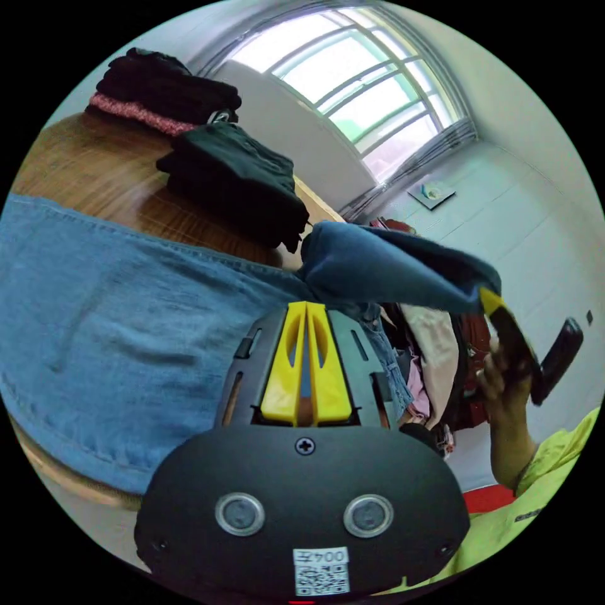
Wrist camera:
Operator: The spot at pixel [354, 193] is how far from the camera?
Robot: 2.59 meters
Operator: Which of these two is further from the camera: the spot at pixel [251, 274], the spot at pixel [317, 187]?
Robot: The spot at pixel [317, 187]
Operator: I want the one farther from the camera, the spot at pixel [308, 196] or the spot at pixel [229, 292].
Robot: The spot at pixel [308, 196]
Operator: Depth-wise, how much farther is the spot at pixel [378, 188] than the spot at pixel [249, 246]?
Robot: 2.10 meters
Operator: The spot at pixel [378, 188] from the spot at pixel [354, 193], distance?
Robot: 0.44 meters
